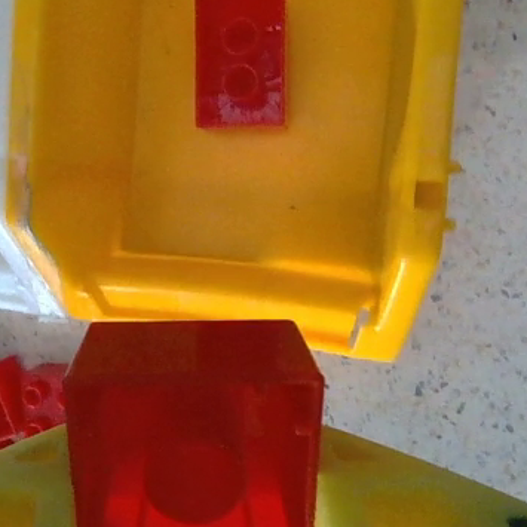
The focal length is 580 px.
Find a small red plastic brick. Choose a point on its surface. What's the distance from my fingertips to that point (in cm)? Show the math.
Where the fingertips would meet: at (197, 457), depth ~ 9.3 cm
Small red plastic brick: at (241, 21), depth ~ 20.4 cm
Forward = object depth - fingertip depth = 20.4 - 9.3 = 11.1 cm
Right of the fingertips ~ 1.7 cm
Down from the fingertips ~ -11.2 cm
Distance = sqrt(forward**2 + right**2 + down**2) = sqrt(11.1**2 + 1.7**2 + (-11.2)**2) = 15.9 cm
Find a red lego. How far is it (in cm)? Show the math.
Pixel: (195, 417)
Edges: (69, 458), (316, 455)
Apparent span = sqrt((316 - 69)**2 + (458 - 455)**2) = 247 px
Physical span ~ 3.0 cm
Distance = focal length * physical span / apparent span = 580 * 3.0 / 247 = 7.0 cm
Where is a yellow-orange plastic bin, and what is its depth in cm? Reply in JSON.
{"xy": [146, 214], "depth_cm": 23.9}
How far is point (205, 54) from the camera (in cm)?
20.9
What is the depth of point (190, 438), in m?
0.071
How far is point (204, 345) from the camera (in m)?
0.080
